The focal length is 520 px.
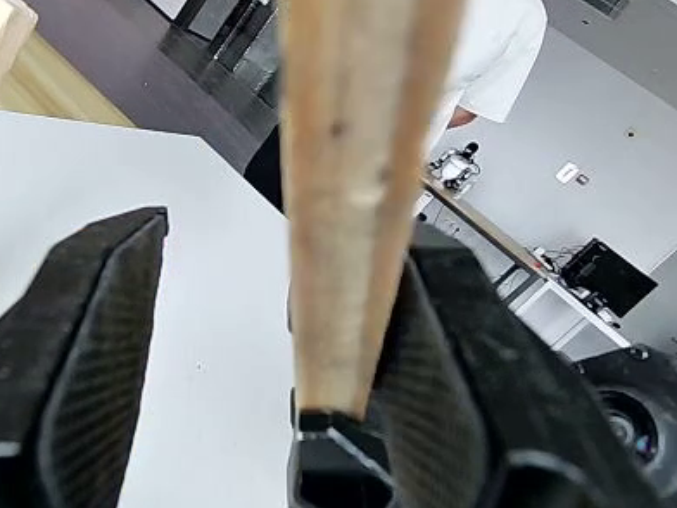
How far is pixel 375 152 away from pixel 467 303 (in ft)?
0.078

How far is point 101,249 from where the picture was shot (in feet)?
0.231

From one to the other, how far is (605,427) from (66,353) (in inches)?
2.27

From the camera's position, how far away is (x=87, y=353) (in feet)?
0.195

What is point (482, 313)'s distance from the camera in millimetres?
67

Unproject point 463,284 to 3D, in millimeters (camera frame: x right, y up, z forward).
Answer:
(16, -4, 71)

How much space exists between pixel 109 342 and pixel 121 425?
0.045 feet

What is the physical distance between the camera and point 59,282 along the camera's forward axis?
6.4cm

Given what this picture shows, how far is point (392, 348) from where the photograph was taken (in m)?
0.078

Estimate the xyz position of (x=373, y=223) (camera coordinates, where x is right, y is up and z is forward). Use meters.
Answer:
(0.004, 0.004, 0.060)

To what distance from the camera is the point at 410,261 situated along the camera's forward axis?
2.89 inches

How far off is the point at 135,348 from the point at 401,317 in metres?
0.040

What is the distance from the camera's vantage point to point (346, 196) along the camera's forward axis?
0.189 feet

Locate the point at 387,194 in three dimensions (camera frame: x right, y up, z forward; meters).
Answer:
(0.005, 0.007, 0.058)

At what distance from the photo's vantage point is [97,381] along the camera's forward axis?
0.063 metres

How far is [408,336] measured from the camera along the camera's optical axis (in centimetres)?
7.2
